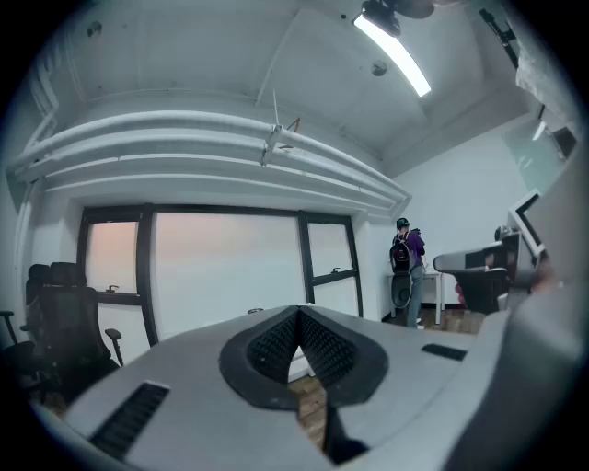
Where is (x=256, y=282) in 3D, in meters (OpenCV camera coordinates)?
(-0.435, 0.504, 1.408)

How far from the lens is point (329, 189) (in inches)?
68.10

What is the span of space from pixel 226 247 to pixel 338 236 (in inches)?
61.66

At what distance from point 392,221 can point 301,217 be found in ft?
6.76

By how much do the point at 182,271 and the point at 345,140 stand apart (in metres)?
3.03

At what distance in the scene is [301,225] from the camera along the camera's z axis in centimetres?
177.4

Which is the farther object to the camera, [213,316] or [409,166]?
[409,166]

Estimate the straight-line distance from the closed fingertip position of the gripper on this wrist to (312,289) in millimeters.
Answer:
1655

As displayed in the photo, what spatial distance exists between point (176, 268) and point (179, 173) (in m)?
0.88

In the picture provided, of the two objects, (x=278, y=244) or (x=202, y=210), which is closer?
(x=202, y=210)

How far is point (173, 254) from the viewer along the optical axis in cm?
107.8

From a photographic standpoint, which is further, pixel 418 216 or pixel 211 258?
pixel 418 216

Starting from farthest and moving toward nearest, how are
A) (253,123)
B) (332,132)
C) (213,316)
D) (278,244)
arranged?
(332,132), (278,244), (213,316), (253,123)

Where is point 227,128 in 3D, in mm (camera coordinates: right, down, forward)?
(-455, -708, 723)

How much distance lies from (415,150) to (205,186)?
345.9 cm

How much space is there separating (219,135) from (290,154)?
60.7cm

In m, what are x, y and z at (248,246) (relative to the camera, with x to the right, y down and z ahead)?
(-0.532, 0.112, 1.456)

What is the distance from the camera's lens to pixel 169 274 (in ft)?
3.36

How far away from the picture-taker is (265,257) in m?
1.52

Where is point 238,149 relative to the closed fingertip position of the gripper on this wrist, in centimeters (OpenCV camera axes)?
(-46.1, -72.7, 82.4)

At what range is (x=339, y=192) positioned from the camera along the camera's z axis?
1836mm

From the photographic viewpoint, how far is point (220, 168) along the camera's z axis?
1077mm

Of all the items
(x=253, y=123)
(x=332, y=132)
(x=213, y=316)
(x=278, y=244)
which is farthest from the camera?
(x=332, y=132)

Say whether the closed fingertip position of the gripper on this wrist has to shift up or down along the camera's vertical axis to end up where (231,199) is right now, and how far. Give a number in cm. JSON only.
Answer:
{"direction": "up", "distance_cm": 41.6}

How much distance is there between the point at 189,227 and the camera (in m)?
1.20

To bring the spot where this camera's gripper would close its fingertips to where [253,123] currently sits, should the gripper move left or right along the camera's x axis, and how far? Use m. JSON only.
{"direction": "left", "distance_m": 0.300}

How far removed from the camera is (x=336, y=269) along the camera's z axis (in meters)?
1.95
